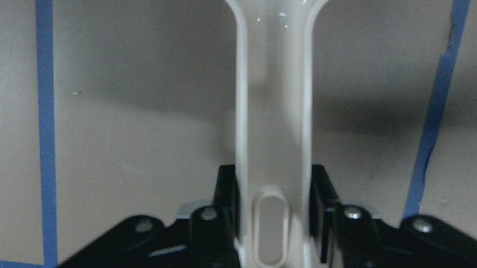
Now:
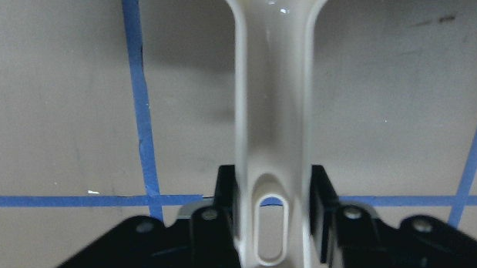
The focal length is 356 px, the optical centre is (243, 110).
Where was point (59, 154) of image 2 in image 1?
hidden
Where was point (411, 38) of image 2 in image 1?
out of view
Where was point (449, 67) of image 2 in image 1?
out of view
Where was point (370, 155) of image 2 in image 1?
out of view
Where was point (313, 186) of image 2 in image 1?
on the gripper
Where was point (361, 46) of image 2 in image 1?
out of view
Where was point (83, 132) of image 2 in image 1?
hidden
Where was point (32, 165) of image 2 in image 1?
hidden
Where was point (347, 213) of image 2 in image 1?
on the gripper
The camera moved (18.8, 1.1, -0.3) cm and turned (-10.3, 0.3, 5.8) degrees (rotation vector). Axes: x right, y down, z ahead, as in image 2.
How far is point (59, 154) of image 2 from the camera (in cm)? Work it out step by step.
Same point in image 1: hidden, so can't triangulate
Estimated depth ~ 24.8 cm
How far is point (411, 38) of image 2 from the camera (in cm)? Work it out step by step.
Same point in image 1: out of view, so can't triangulate
Estimated depth ~ 22.7 cm
